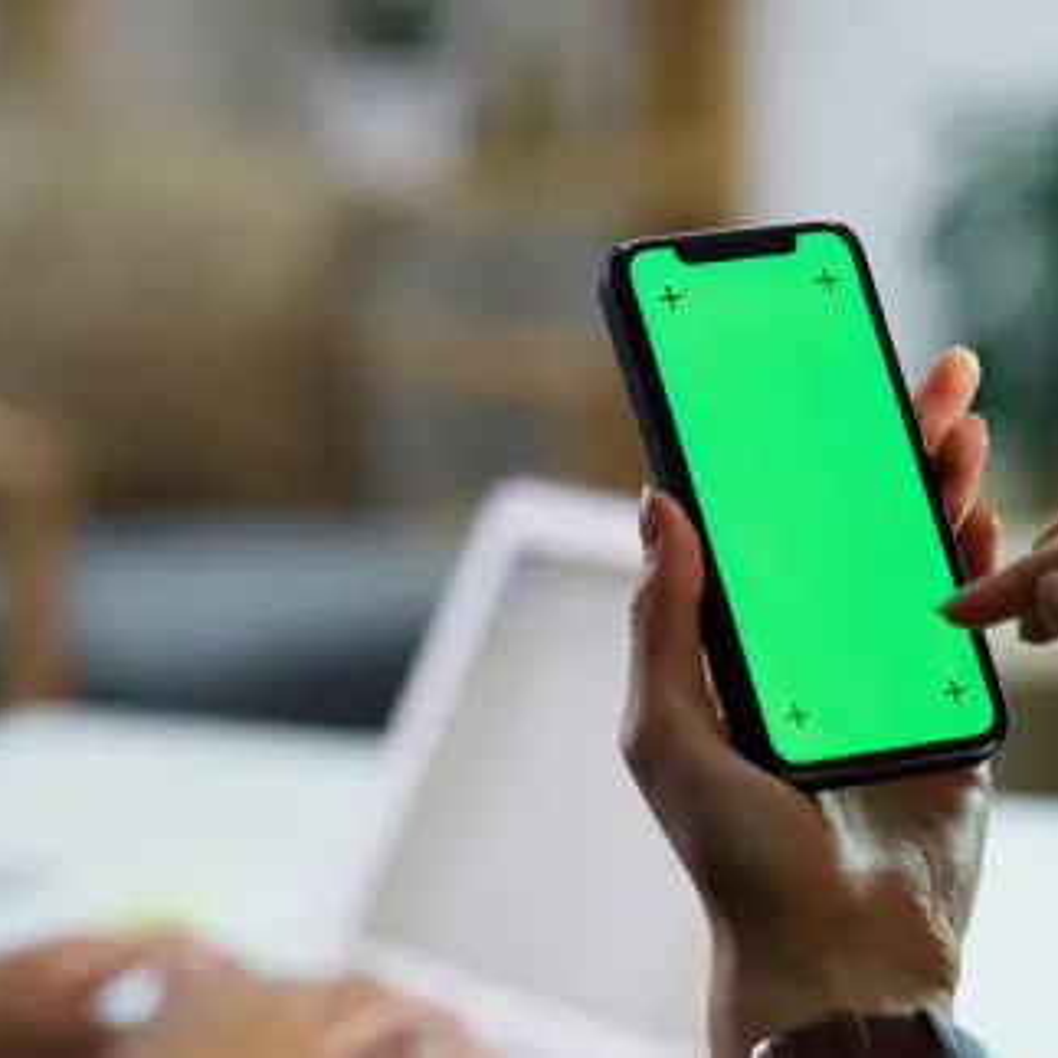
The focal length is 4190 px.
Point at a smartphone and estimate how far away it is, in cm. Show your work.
Pixel: (804, 506)
Edge pixels: (705, 237), (902, 774)
Apparent span = √((902 - 705)² + (774 - 237)²) = 572 px
Real span ≈ 15.1 cm
Distance from the camera = focal length · real span / apparent span = 4190 · 15.1 / 572 = 110.6 cm
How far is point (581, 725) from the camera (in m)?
1.448
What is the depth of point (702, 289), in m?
1.136
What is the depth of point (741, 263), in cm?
115.3
